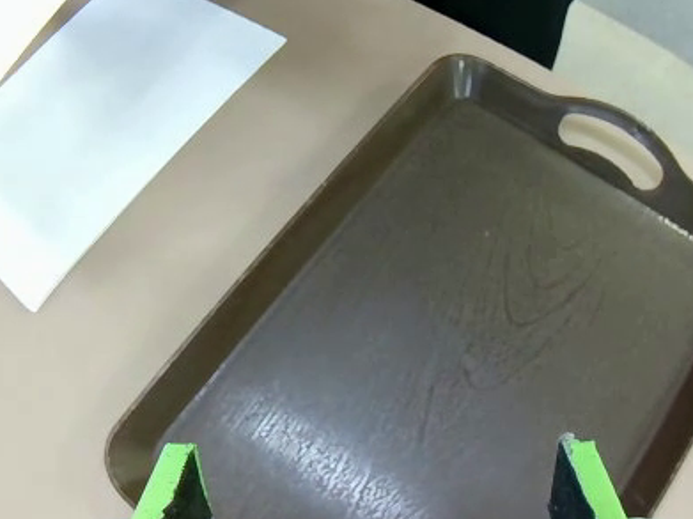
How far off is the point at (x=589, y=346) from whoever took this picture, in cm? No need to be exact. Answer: Around 38 centimetres
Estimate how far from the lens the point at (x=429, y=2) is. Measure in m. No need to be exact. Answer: Around 0.73 metres
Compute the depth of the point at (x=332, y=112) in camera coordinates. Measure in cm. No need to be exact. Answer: Around 47 centimetres
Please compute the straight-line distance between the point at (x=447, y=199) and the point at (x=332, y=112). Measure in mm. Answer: Around 112 millimetres
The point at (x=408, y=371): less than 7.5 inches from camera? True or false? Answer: False
